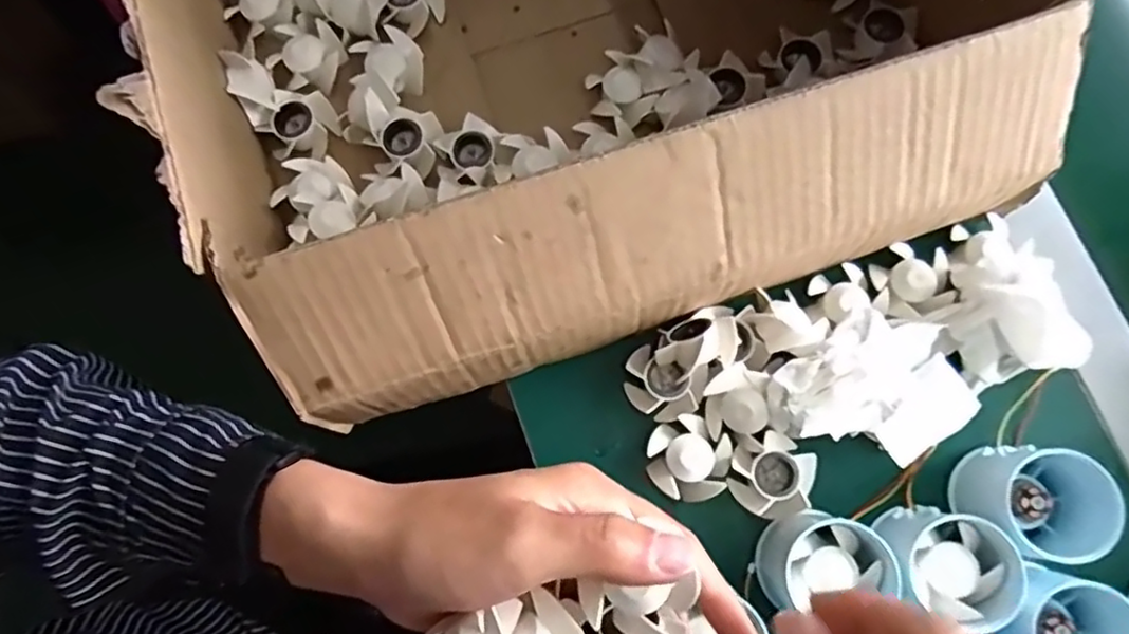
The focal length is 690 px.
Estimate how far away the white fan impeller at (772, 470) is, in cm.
36.3
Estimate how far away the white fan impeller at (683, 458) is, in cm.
36.5
